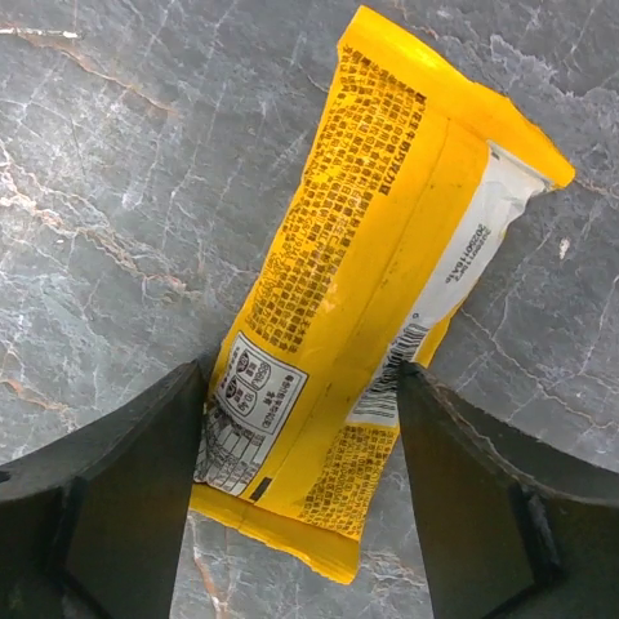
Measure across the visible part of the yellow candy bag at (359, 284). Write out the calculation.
True span ≈ 12.0 cm
Edge pixels: (228, 525), (470, 83)
Span in pixels = √((470 - 228)² + (525 - 83)²) = 504 px
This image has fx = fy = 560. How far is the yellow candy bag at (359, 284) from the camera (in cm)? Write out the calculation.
Depth = focal length × true span / span in pixels = 560 × 12.0 / 504 = 13.3 cm
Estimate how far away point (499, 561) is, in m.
0.072
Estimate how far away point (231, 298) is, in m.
0.151
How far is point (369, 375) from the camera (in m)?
0.136
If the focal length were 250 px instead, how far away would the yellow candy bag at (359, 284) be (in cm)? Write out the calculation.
Depth = focal length × true span / span in pixels = 250 × 12.0 / 504 = 6.0 cm
